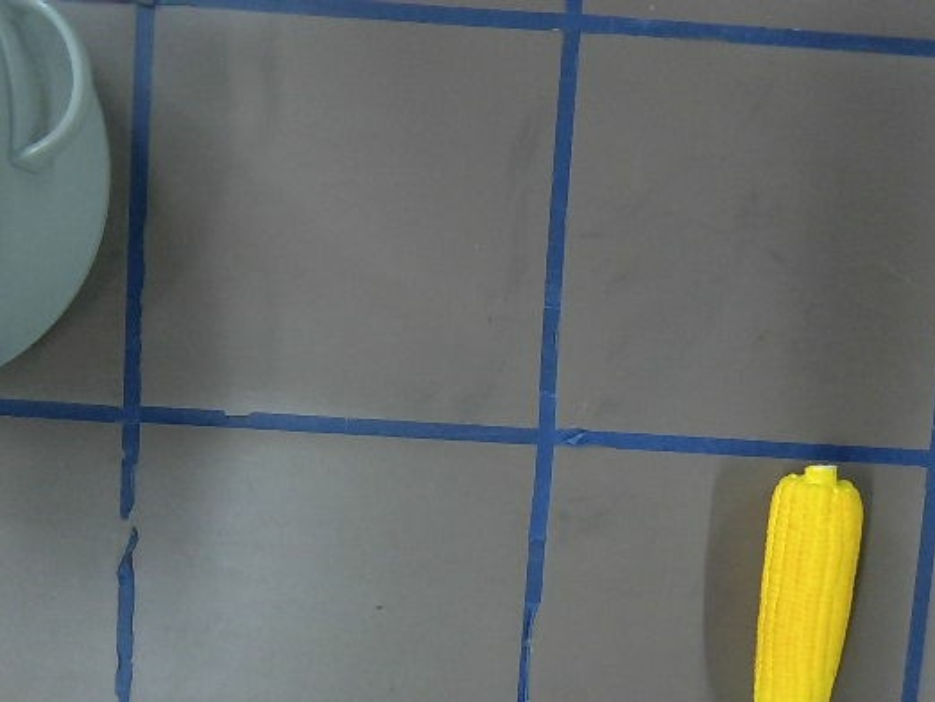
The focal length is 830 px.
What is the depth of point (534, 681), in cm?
50.8
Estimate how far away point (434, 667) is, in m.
0.506
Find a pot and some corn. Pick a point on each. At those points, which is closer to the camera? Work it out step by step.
Pot: pixel (11, 153), depth ≈ 35.6 cm
Corn: pixel (815, 509), depth ≈ 45.7 cm
Depths: 35.6 < 45.7
Answer: pot
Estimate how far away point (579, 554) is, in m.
0.501
